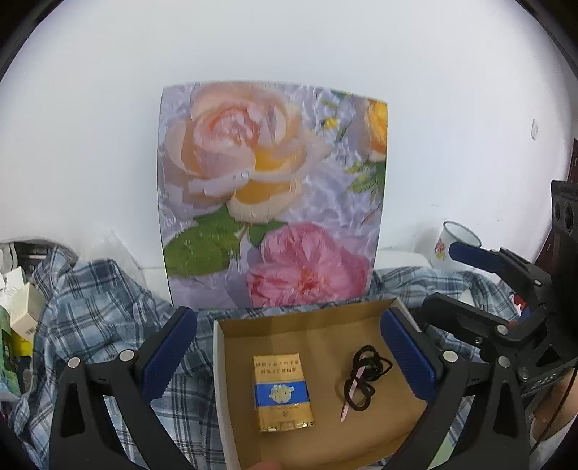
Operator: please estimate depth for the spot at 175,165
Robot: 0.221 m
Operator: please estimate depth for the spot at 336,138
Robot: 0.247 m
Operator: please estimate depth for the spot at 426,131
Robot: 0.328 m
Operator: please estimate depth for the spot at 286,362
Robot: 0.211 m
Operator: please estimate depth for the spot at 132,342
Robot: 0.177 m
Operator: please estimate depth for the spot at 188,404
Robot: 0.172 m
